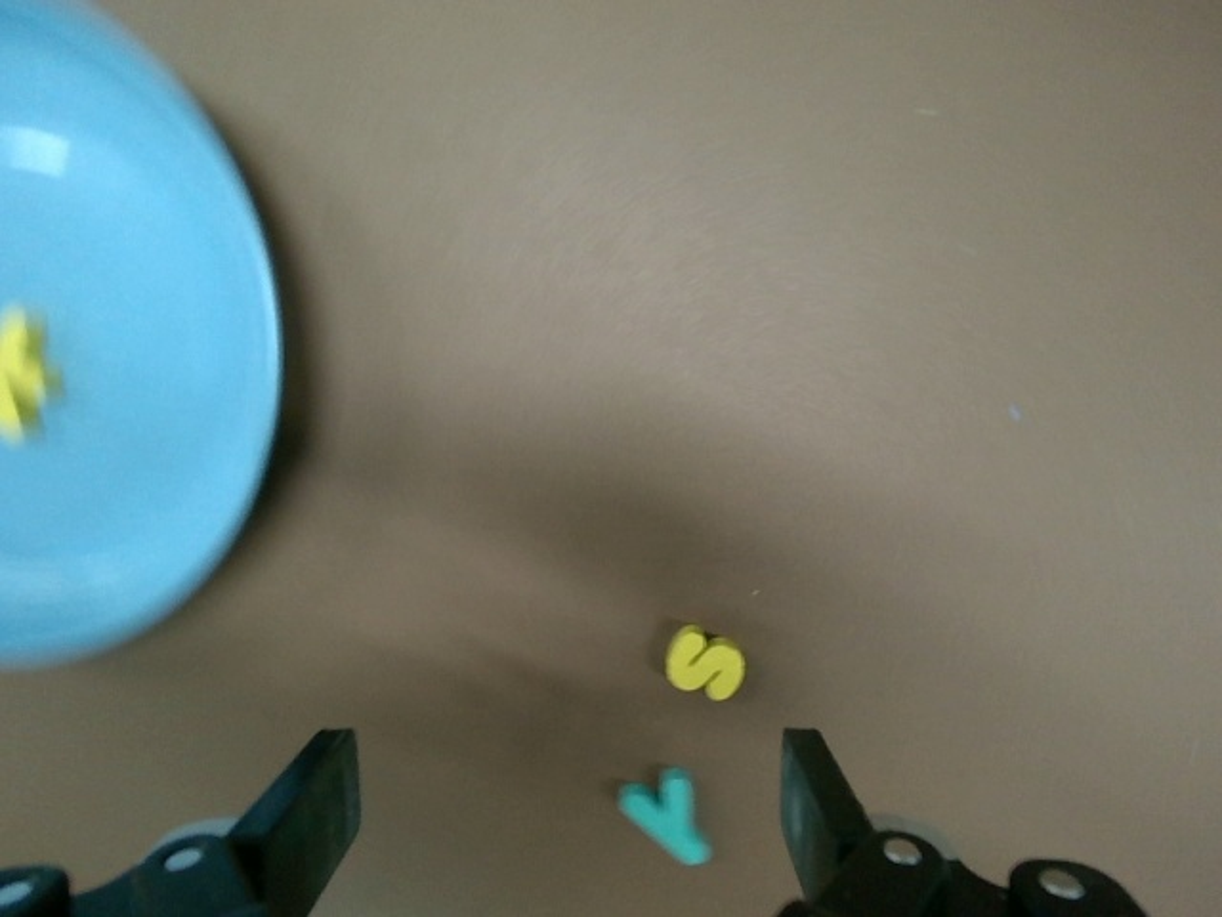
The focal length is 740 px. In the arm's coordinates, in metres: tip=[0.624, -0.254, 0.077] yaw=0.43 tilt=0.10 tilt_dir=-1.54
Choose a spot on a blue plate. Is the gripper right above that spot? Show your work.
Blue plate: pixel (134, 253)
Where the gripper would land: (596, 607)
Offset right in the picture ≈ -0.141 m
Offset up in the picture ≈ 0.117 m
Picture right, in the arm's axes = (cos(yaw), sin(yaw)) = (cos(0.43), sin(0.43)) = (0.909, 0.417)
Picture up, in the arm's axes = (-sin(yaw), cos(yaw)) = (-0.417, 0.909)
Move = offset right × picture right + offset up × picture up = -0.141 × (0.909, 0.417) + 0.117 × (-0.417, 0.909) = (-0.177, 0.048) m
Goal = tip + move = (0.624, -0.254) + (-0.177, 0.048) = (0.447, -0.206) m
Length of the move = √((-0.177)² + 0.048²) = 0.183 m
Lined up (within 0.02 m)? 0.183 ≥ 0.02, so no
